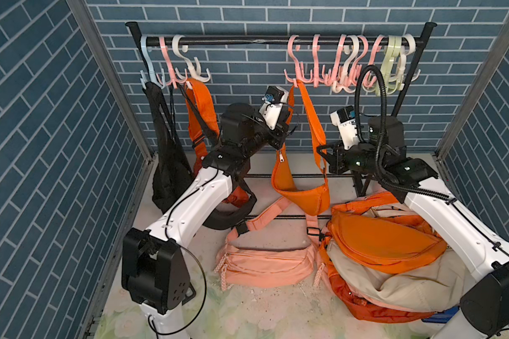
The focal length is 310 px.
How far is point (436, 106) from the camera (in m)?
1.110
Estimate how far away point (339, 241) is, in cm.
85.0
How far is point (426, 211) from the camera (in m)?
0.545
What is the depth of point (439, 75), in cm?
101.0
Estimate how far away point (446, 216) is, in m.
0.511
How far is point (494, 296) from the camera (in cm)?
43.8
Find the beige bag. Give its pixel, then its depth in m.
(438, 286), 0.689 m
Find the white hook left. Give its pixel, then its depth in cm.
(191, 72), 72.8 cm
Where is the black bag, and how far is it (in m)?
(175, 167), 0.875 m
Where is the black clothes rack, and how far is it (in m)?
(140, 40), 0.638 m
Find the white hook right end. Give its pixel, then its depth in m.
(408, 43), 0.655 m
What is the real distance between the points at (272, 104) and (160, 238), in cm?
35.6
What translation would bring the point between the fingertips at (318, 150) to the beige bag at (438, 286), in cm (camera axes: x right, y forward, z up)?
25.7, -9.4, -31.4
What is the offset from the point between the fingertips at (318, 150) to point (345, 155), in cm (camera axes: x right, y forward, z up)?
5.0, -8.7, -2.1
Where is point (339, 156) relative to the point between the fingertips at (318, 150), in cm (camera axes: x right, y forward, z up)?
3.5, -9.8, -2.4
